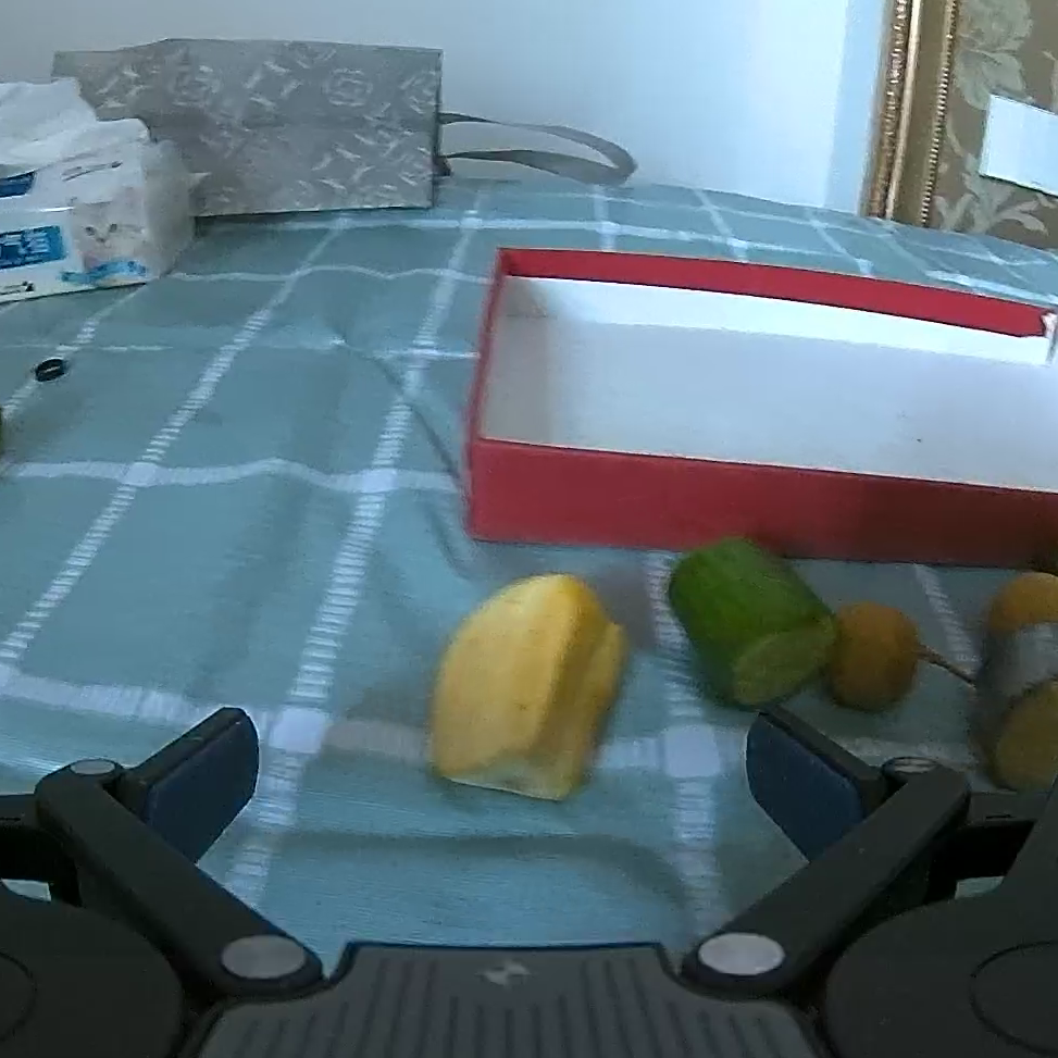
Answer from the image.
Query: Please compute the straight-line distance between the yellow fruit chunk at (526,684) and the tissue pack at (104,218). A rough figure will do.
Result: 15 in
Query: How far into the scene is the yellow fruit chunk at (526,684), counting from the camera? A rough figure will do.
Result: 6 in
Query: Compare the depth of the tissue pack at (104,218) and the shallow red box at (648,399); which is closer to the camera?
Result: The shallow red box
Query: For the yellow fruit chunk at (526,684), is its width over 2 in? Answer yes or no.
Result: No
